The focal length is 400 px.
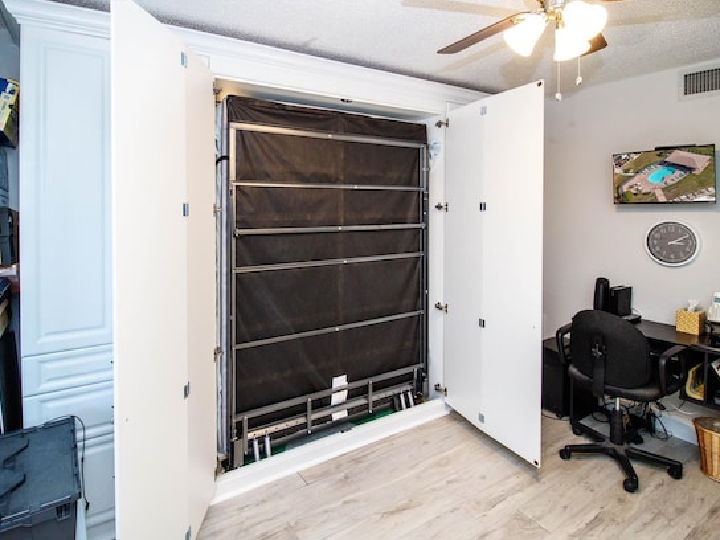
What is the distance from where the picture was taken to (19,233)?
1784 mm

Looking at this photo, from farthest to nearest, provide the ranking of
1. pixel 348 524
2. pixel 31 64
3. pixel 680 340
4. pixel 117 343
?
pixel 680 340
pixel 348 524
pixel 31 64
pixel 117 343

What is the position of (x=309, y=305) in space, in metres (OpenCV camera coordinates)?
(-0.34, 0.23, 2.64)

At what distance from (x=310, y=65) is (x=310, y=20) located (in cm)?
40

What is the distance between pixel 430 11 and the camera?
191 centimetres

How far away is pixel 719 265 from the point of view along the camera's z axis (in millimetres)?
2672

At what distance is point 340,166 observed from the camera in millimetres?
2708

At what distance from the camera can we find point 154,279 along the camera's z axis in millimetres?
1488

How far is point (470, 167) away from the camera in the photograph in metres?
2.72

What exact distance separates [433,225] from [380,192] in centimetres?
51

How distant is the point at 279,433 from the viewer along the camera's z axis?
258 centimetres

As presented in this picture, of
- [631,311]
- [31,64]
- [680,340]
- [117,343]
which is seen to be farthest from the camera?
[631,311]

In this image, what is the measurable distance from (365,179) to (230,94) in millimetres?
1005

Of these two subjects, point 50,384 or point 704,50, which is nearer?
point 50,384

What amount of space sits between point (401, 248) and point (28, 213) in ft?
7.20

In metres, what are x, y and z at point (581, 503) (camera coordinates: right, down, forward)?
(1.18, 1.25, 2.18)

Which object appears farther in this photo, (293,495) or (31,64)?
(293,495)

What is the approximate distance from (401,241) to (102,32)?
2.10 m

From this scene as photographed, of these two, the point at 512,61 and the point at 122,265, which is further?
the point at 512,61

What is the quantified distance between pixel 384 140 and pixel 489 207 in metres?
0.87

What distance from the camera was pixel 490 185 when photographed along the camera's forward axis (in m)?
2.57

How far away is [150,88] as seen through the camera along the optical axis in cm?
146

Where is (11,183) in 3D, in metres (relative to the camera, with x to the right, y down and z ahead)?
(-1.78, -0.44, 2.02)
